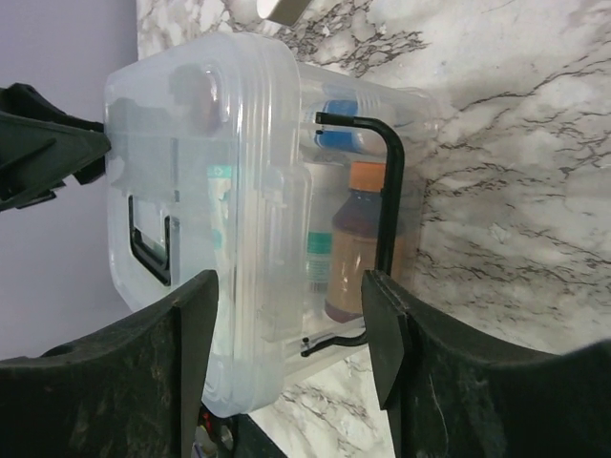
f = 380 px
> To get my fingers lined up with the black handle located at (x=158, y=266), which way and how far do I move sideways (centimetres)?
left by 7.7 centimetres
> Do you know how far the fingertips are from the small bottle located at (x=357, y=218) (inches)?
about 2.9 inches
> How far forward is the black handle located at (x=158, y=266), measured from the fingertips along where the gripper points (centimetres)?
about 4.0 centimetres
